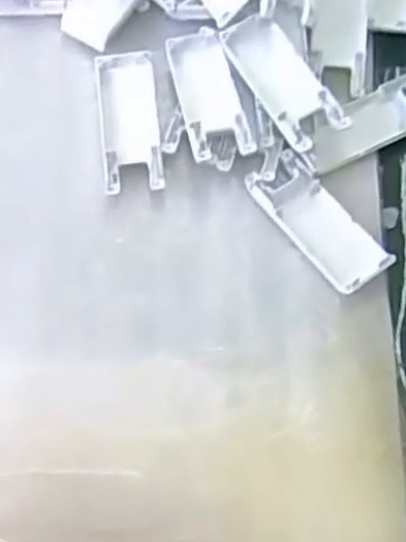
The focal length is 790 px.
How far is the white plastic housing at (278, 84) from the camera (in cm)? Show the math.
Endpoints: (225, 30), (312, 148)
True span ~ 9.9 cm
Apparent span = sqrt((312 - 225)**2 + (148 - 30)**2) = 147 px
Distance = focal length * true span / apparent span = 790 * 9.9 / 147 = 53.2 cm
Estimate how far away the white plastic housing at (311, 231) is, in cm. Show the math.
Endpoints: (252, 172), (363, 287)
True span ~ 10.3 cm
Apparent span = sqrt((363 - 252)**2 + (287 - 172)**2) = 160 px
Distance = focal length * true span / apparent span = 790 * 10.3 / 160 = 50.9 cm
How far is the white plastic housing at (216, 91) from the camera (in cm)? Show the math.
Endpoints: (180, 37), (227, 171)
True span ~ 9.7 cm
Apparent span = sqrt((227 - 180)**2 + (171 - 37)**2) = 142 px
Distance = focal length * true span / apparent span = 790 * 9.7 / 142 = 54.0 cm
